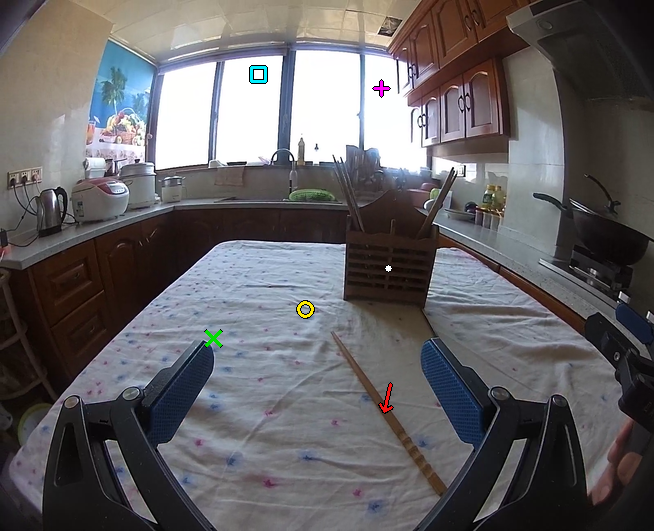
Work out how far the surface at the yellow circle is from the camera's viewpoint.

37.7 centimetres

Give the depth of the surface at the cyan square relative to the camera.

174.9 centimetres

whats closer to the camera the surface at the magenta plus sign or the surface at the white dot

the surface at the white dot

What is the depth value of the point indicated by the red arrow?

19.7 centimetres

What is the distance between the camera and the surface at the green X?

29.2 centimetres

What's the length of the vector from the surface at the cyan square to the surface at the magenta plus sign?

112.4 centimetres

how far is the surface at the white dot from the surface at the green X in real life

27.5 centimetres

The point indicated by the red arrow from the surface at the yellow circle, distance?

20.8 centimetres

